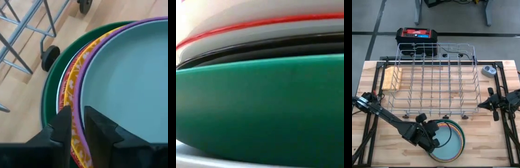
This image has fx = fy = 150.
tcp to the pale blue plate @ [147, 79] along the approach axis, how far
around 0.065 m

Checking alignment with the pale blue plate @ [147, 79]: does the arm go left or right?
right

